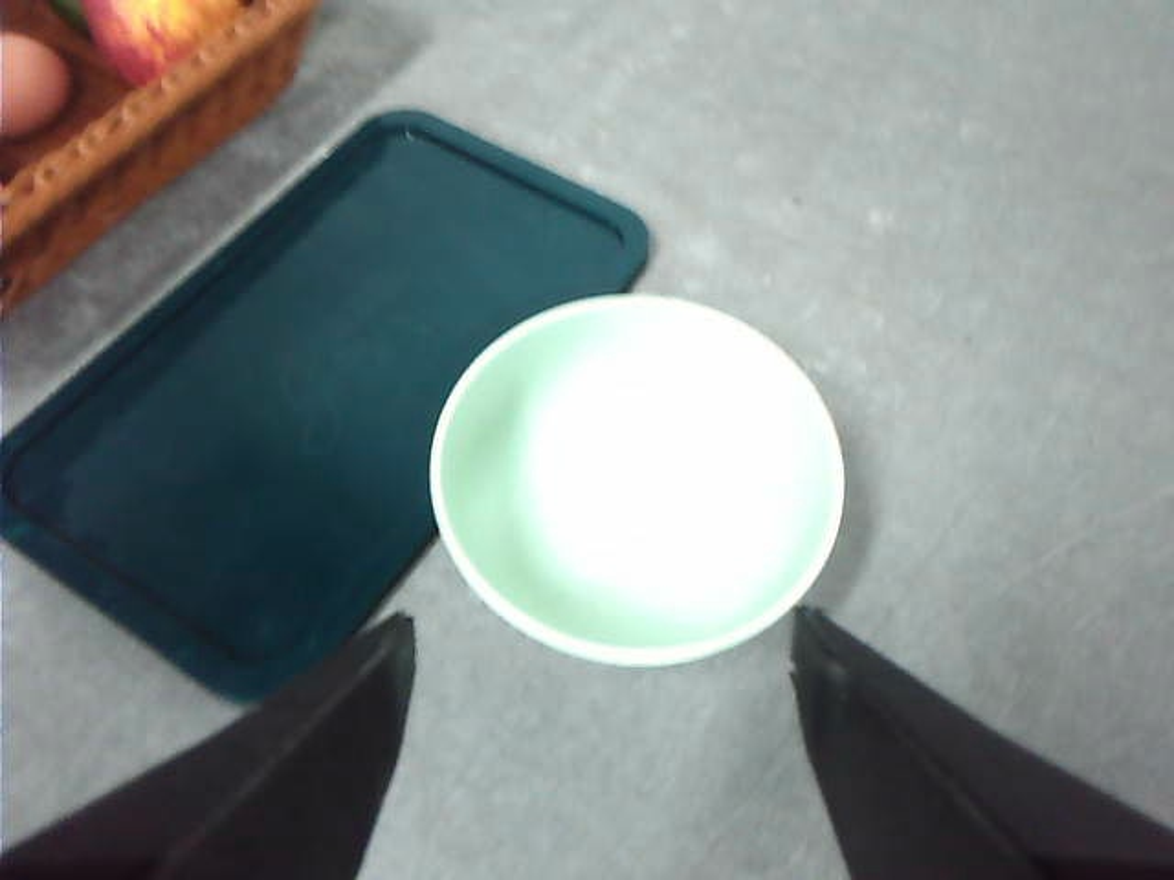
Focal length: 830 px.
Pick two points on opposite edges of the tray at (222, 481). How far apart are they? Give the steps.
Physical span ≈ 26.5 cm
Edge pixels: (114, 619), (488, 145)
Span in the image = sqrt((488 - 114)^2 + (619 - 145)^2) = 604 px
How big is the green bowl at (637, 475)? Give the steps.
Physical span ≈ 13.8 cm
Edge pixels: (430, 479), (842, 479)
Span in the image = 842 - 430 = 412 px
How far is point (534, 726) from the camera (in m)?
0.29
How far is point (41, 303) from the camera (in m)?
0.36
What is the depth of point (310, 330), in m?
0.36
